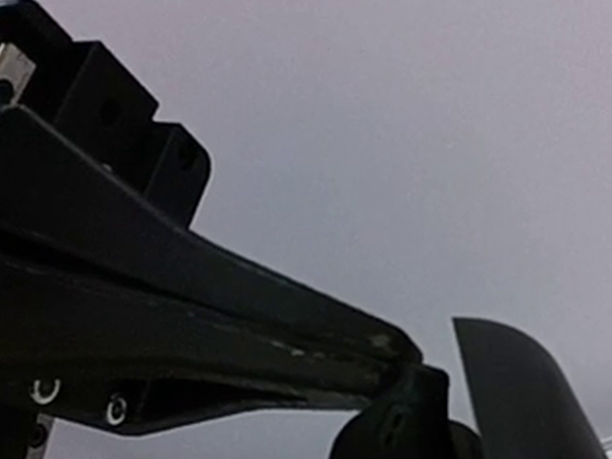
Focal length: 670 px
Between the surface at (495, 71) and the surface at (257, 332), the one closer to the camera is the surface at (257, 332).
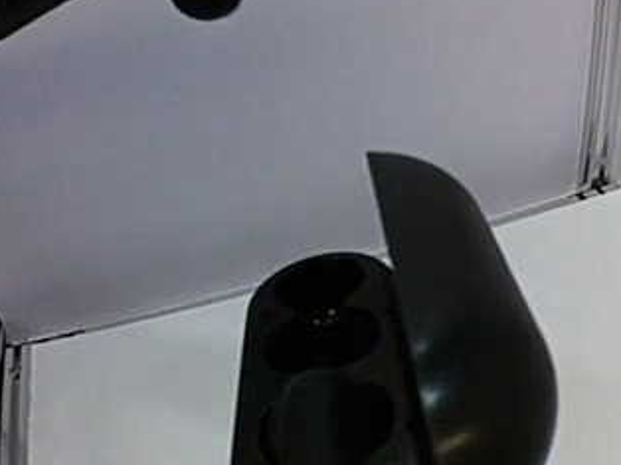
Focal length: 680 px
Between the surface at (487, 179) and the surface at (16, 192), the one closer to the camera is the surface at (16, 192).
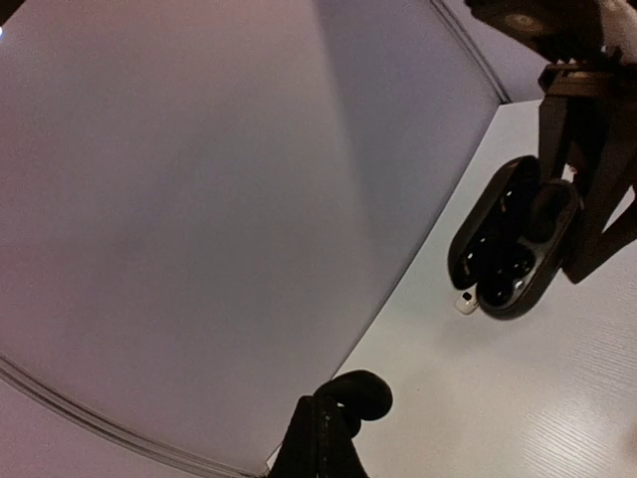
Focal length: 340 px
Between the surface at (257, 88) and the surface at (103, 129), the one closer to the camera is the surface at (103, 129).
